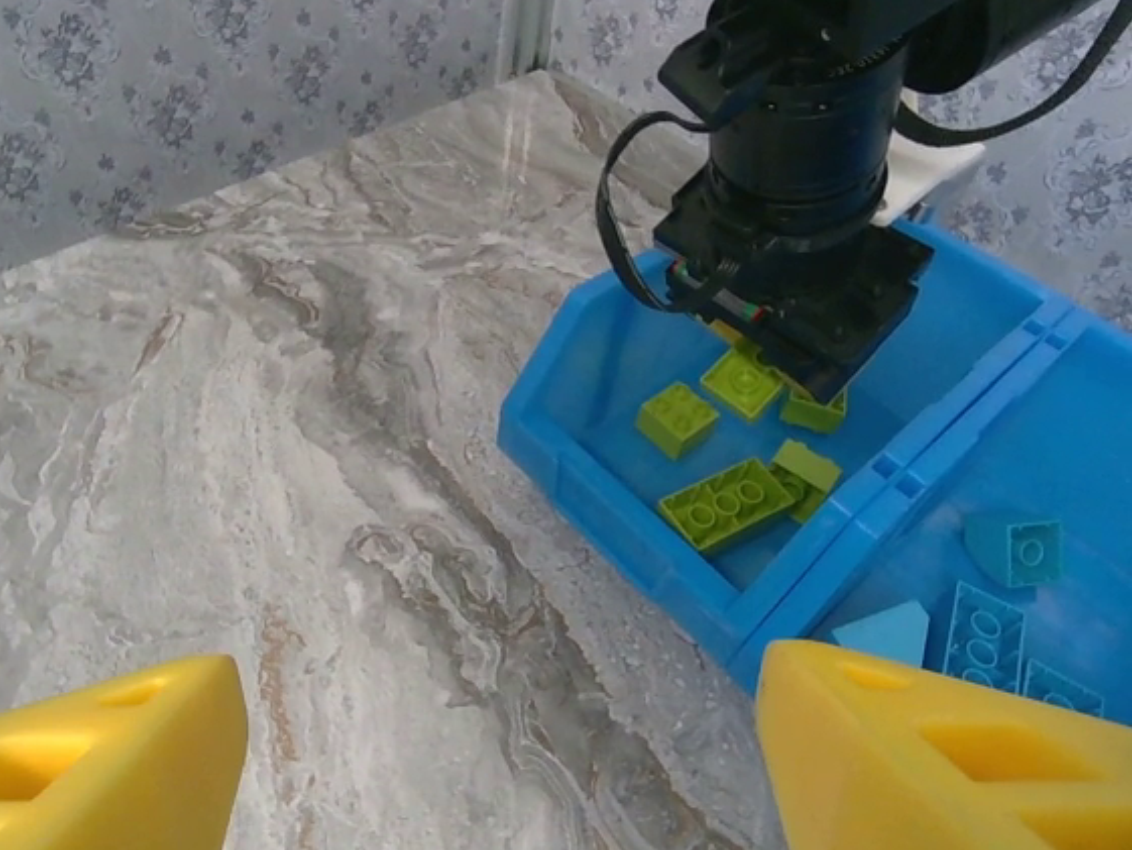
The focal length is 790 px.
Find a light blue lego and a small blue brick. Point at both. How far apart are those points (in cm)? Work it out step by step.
Light blue lego: pixel (983, 647), depth ≈ 35.1 cm
Small blue brick: pixel (1015, 548), depth ≈ 39.2 cm
Difference across the image ≈ 5.5 cm
Depth difference = 39.2 - 35.1 = 4.1 cm
Distance = √(difference across the image² + depth difference²) = √(5.5² + 4.1²) = 6.9 cm
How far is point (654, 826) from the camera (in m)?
0.315
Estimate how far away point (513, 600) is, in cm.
37.6
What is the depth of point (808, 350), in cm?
29.5
